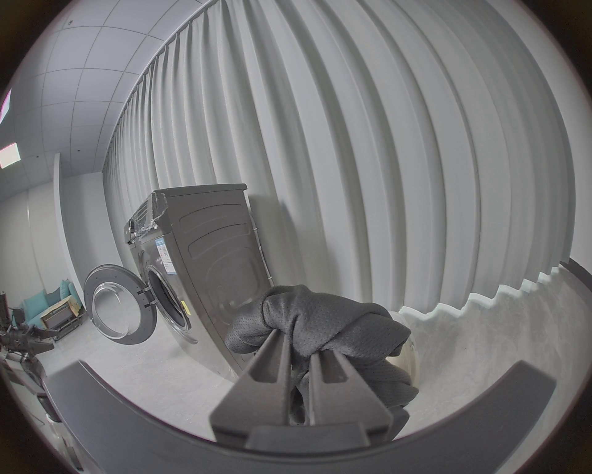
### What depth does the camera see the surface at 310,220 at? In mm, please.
The camera is 799 millimeters from the surface at 310,220.

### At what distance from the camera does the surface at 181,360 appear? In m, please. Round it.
0.70 meters or so.

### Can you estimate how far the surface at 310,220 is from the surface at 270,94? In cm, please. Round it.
Just about 68 centimeters.

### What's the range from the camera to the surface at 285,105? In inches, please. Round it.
Close to 26 inches.

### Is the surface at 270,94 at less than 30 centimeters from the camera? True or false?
False.

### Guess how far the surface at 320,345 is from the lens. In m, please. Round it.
I'd say 0.06 meters.

